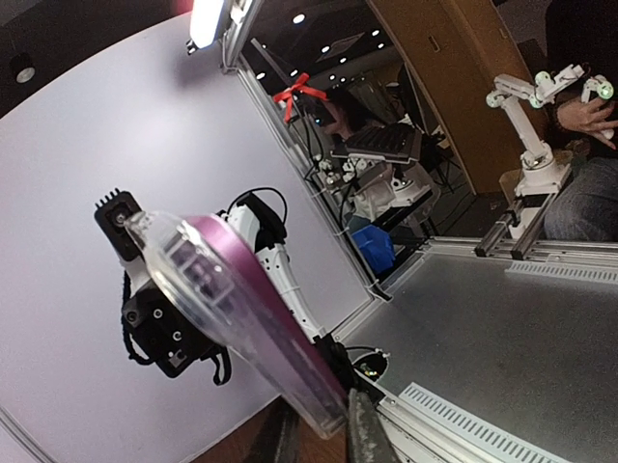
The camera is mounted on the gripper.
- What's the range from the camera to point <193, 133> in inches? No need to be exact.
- 27 inches
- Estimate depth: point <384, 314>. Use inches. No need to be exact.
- 31 inches
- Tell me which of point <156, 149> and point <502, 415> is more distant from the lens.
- point <156, 149>
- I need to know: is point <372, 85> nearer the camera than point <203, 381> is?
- no
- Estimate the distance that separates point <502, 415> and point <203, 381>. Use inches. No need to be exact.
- 25 inches
